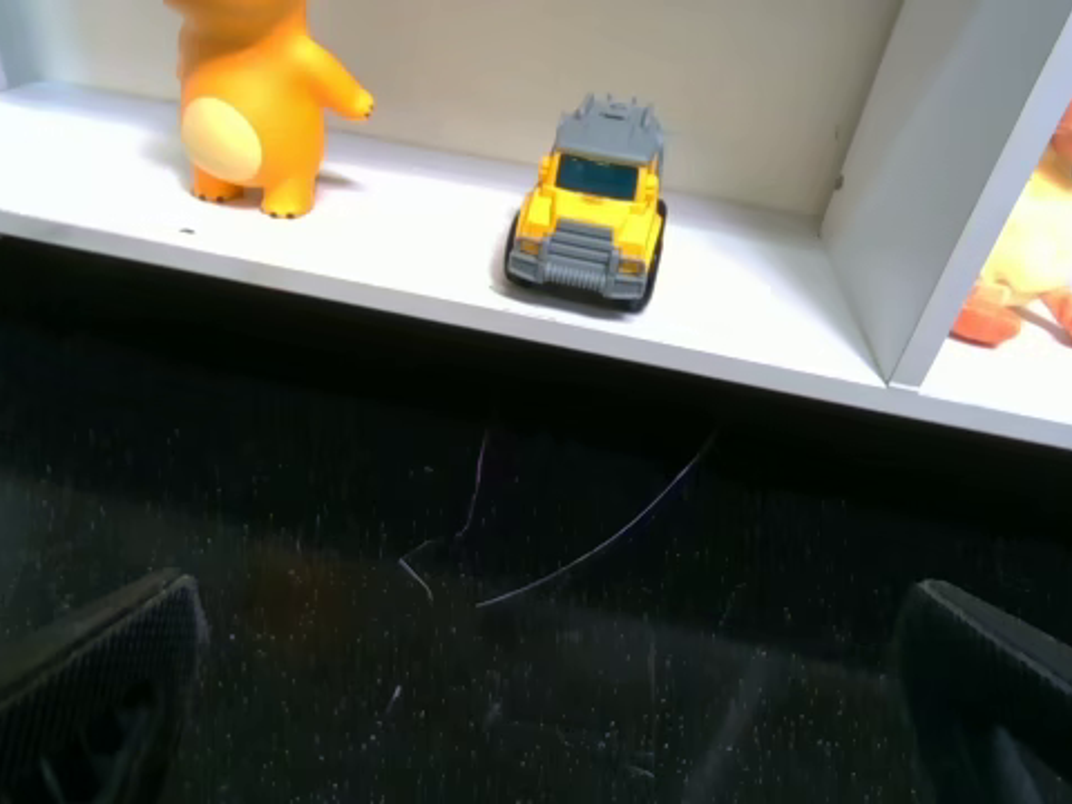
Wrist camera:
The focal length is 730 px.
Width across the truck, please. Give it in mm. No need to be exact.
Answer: 53 mm.
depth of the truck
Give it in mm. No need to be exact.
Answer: 284 mm.
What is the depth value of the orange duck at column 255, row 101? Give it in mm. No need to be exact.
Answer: 308 mm.
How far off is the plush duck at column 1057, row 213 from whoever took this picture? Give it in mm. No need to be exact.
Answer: 322 mm.
